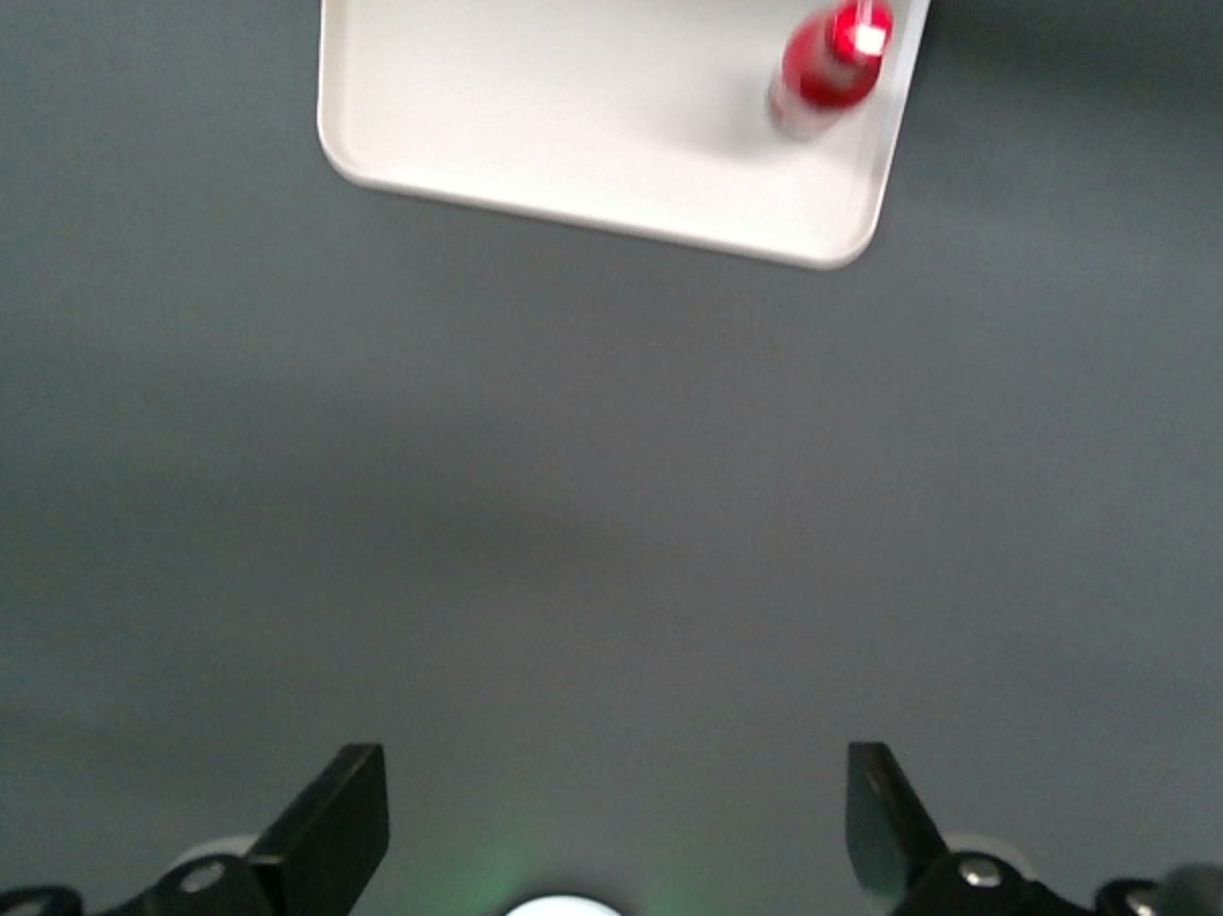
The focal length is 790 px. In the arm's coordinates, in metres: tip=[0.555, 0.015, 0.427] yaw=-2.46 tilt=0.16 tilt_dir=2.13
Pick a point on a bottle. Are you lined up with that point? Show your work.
Bottle: at (827, 59)
Going straight down, the gripper lands at: (656, 392)
Offset right in the image ≈ 0.091 m
Offset up in the image ≈ 0.186 m
Image right, in the arm's axes = (cos(yaw), sin(yaw)) = (cos(-2.46), sin(-2.46)) = (-0.777, -0.630)
Image up, in the arm's axes = (-sin(yaw), cos(yaw)) = (0.630, -0.777)
Move = offset right × image right + offset up × image up = 0.091 × (-0.777, -0.630) + 0.186 × (0.630, -0.777) = (0.046, -0.202) m
Goal = tip + move = (0.555, 0.015) + (0.046, -0.202) = (0.601, -0.187) m
Length of the move = √(0.046² + (-0.202)²) = 0.207 m
Lined up (within 0.02 m)? 0.207 ≥ 0.02, so no
